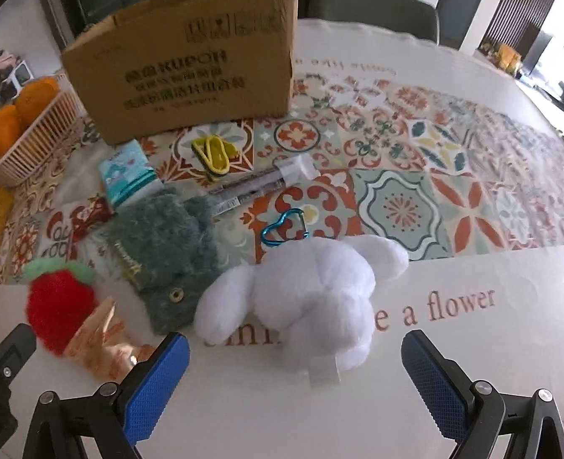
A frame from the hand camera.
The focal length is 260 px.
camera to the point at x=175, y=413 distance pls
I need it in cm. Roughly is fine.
15 cm.
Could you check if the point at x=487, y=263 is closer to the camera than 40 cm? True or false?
True.
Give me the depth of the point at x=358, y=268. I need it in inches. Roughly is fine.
6 in.
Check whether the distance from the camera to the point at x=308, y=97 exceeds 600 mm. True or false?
False.
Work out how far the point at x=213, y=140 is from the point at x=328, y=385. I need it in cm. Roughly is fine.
24 cm.
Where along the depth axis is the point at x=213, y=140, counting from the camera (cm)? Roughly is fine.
24 cm.
